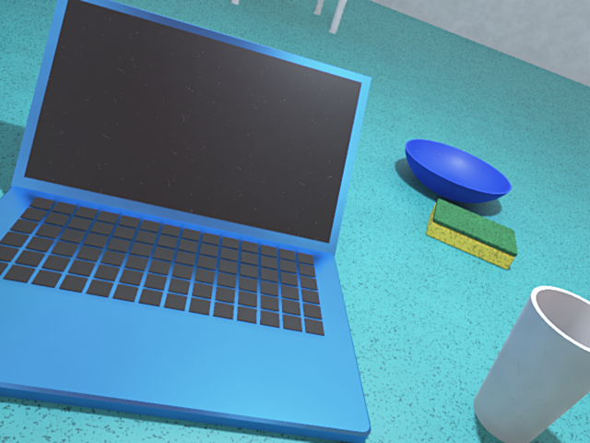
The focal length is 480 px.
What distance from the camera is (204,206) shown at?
47.6 cm

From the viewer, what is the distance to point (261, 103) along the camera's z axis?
49.0cm

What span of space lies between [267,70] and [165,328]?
10.96 inches

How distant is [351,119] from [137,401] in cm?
34.2

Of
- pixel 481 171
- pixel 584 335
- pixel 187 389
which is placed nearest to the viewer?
pixel 187 389

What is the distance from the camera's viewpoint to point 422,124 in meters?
1.096

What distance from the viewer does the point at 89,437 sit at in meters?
0.281

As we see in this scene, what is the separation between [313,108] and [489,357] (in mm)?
298

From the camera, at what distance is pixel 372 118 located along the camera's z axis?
1015mm

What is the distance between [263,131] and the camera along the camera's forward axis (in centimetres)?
48.9

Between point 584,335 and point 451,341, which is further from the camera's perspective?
point 451,341

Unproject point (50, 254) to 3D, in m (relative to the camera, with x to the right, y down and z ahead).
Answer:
(-0.193, 0.026, 0.381)

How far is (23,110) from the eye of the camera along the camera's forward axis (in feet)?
1.949

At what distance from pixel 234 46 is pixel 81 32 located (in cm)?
14.4

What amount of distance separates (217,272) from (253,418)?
14.4cm

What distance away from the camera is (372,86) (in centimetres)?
127.1

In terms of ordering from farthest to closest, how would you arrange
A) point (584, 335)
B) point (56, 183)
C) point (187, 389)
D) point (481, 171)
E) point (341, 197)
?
point (481, 171) > point (341, 197) > point (56, 183) > point (584, 335) > point (187, 389)

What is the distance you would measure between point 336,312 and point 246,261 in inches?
3.73

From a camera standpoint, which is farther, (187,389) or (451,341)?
(451,341)

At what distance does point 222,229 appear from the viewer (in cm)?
48.0

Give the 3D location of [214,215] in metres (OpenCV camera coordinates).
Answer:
(-0.080, -0.006, 0.478)

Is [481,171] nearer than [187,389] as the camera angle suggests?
No

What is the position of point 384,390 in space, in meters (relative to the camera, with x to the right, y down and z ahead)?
(0.071, 0.133, 0.380)
